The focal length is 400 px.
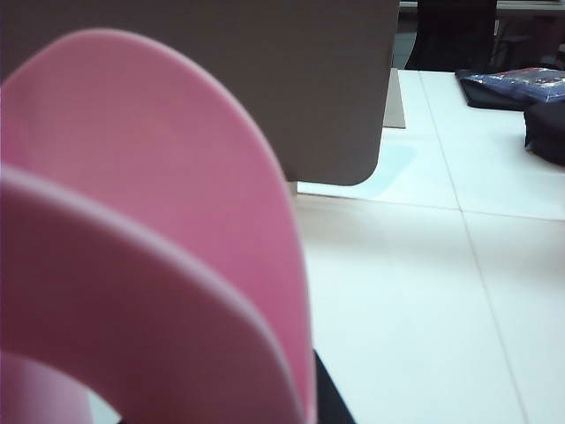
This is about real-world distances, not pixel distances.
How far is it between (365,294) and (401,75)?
83.4 centimetres

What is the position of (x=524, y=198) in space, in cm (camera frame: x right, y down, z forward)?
(28.6, -1.5, 48.6)

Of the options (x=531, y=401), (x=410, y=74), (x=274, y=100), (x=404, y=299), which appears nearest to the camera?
(x=531, y=401)

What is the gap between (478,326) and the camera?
0.312 metres

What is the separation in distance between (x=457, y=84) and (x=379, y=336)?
2.714 feet

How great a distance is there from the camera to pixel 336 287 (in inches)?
13.72

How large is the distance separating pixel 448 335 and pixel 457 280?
69 millimetres

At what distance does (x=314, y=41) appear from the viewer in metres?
0.381

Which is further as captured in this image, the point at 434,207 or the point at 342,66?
the point at 434,207

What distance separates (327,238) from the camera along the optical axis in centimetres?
41.3

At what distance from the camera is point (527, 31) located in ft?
9.646

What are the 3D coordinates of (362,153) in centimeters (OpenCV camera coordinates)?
(8.2, -6.3, 43.8)

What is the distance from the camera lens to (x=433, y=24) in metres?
2.394

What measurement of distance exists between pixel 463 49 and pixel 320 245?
2429 mm

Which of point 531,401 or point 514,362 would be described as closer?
point 531,401

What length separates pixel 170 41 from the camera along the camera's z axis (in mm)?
402

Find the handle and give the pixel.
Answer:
(133, 230)

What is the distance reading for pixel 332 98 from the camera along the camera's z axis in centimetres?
40.9
